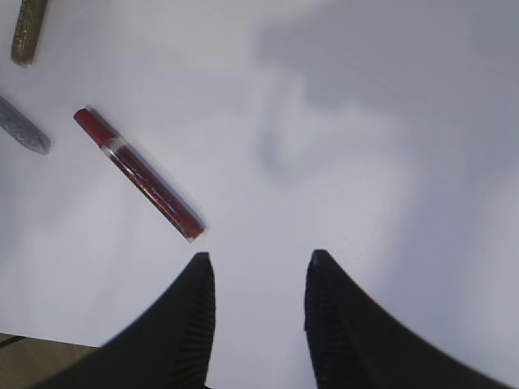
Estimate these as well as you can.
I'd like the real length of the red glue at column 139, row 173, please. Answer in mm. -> around 130 mm
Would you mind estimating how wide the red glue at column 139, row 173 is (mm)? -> Somewhere near 17 mm.
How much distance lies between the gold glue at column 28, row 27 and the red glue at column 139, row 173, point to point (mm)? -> Somewhere around 139 mm.
